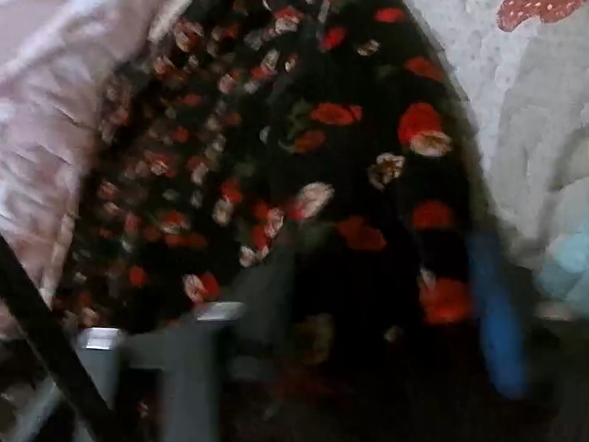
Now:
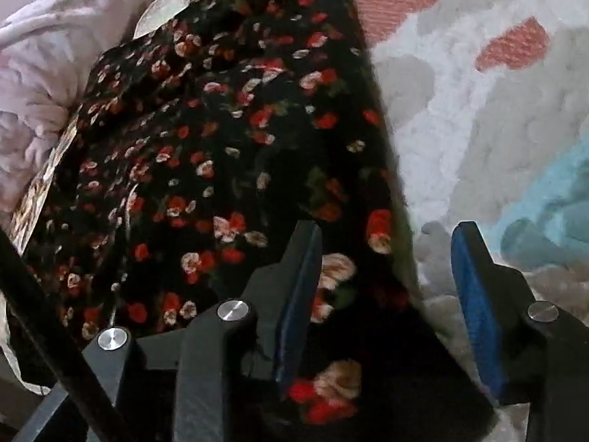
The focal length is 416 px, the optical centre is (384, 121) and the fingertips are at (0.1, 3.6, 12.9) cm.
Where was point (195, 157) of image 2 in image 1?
[190, 163]
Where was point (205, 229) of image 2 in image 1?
[199, 247]
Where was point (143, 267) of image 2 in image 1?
[145, 291]
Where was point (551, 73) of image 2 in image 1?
out of view
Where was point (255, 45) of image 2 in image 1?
[260, 9]
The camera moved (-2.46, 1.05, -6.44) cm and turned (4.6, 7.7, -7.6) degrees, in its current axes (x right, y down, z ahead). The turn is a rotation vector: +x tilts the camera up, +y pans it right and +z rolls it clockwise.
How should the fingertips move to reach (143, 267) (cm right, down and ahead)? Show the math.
Match in image 1: (145, 291)
Lens distortion: too large to triangulate
Depth: about 22.0 cm
Right of the camera: about -15.4 cm
Down from the camera: about 9.3 cm
From the fingertips = (right, down, depth) - fingertips = (-15.4, 9.3, 22.0) - (0.1, 3.6, 12.9) = (-15.5, 5.7, 9.1) cm
If I closed now, would that point be between the fingertips? no
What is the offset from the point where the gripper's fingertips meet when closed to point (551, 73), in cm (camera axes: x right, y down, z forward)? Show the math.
Match in image 1: out of view, so can't triangulate
Depth: about 20.6 cm
Right of the camera: about 8.8 cm
Down from the camera: about -2.6 cm
From the fingertips = (right, down, depth) - fingertips = (8.8, -2.6, 20.6) - (0.1, 3.6, 12.9) = (8.7, -6.2, 7.7) cm
If I closed now, would that point be between the fingertips? no
